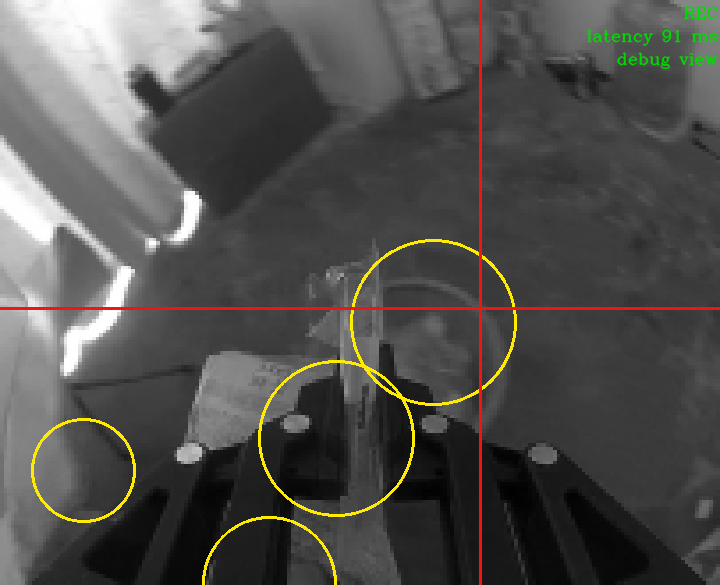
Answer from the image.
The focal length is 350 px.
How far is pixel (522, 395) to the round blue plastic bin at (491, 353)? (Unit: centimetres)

21.1 centimeters

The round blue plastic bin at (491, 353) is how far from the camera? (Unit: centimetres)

38.5 centimeters

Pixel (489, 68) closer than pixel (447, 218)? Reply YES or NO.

NO

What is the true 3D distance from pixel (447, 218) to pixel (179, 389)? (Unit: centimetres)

79.3 centimeters

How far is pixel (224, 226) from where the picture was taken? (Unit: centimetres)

105.5 centimeters

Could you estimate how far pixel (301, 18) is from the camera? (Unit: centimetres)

90.1 centimeters

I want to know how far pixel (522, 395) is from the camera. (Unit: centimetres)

52.7 centimeters

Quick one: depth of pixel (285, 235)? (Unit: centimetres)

92.0 centimeters

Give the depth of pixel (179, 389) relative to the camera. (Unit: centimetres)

79.8 centimeters

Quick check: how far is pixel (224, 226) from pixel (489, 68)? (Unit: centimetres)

108.2 centimeters

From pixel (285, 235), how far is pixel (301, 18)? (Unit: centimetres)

76.9 centimeters

